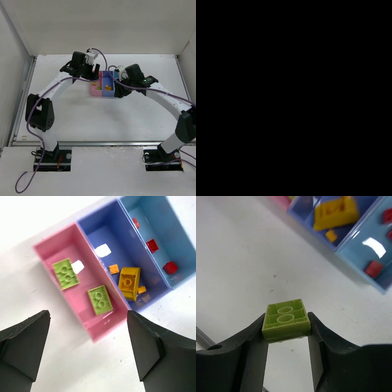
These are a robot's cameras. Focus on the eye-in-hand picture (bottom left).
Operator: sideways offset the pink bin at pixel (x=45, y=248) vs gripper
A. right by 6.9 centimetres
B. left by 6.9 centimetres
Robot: B
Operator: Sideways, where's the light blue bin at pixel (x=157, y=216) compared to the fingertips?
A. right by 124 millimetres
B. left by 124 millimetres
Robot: A
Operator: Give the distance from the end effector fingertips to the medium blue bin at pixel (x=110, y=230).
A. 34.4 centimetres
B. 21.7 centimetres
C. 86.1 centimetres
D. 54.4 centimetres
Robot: B
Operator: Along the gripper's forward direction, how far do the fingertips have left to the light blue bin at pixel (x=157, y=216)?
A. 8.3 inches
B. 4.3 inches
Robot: A
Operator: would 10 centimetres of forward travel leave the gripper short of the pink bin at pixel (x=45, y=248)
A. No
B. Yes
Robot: B
